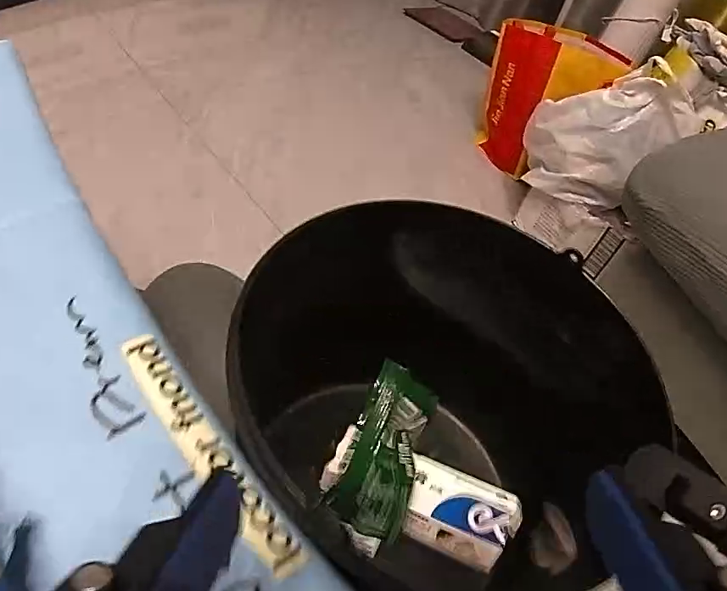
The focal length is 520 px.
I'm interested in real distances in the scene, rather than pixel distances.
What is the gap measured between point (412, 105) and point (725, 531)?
1.263m

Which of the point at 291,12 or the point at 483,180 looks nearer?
the point at 483,180

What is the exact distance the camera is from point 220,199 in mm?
867

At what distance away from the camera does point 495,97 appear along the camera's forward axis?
43.51 inches

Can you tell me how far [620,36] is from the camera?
1.305 meters

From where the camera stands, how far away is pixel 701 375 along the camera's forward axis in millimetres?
603

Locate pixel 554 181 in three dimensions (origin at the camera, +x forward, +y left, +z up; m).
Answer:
(0.891, -0.343, 0.212)

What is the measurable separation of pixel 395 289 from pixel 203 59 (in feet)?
3.672

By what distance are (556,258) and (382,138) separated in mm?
886

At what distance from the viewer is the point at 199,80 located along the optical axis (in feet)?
3.626

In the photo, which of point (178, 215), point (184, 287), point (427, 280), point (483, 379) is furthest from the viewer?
point (178, 215)

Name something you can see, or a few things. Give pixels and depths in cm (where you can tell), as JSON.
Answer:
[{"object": "green wrapper", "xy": [388, 461]}, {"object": "black bin", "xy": [282, 300], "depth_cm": 25.6}]

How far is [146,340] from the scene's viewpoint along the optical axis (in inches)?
7.91

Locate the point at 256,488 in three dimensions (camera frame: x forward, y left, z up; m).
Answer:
(0.175, 0.039, -0.068)

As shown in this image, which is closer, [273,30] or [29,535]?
[29,535]

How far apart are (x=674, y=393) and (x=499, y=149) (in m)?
0.703

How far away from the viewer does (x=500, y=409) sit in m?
0.357

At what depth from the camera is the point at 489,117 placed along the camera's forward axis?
1.151 m
